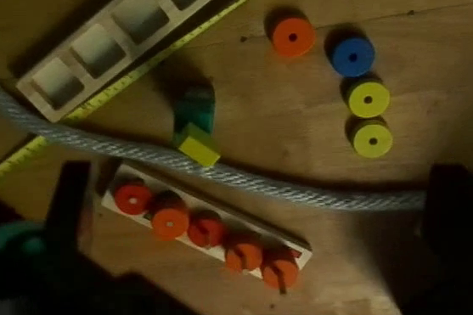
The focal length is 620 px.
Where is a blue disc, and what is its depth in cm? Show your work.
Location: (355, 53)
Edge pixels: (330, 56), (374, 56)
Size in the image = 374 − 330 = 44 px
Actual size ≈ 3.7 cm
Distance from the camera = focal length × actual size ÷ size in the image = 620 × 3.7 ÷ 44 = 52.1 cm
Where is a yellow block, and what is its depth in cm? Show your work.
Location: (193, 142)
Edge pixels: (179, 132), (218, 158)
Size in the image = √((218 − 179)² + (158 − 132)²) = 47 px
Actual size ≈ 4.0 cm
Distance from the camera = focal length × actual size ÷ size in the image = 620 × 4.0 ÷ 47 = 52.8 cm
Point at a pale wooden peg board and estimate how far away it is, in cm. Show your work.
Location: (125, 29)
Edge pixels: (104, 8), (142, 54)
Size in the image = √((142 − 104)² + (54 − 8)²) = 60 px
Actual size ≈ 5.4 cm
Distance from the camera = focal length × actual size ÷ size in the image = 620 × 5.4 ÷ 60 = 55.8 cm
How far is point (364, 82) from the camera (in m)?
0.557
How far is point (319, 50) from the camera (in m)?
0.558
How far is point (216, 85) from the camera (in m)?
0.579
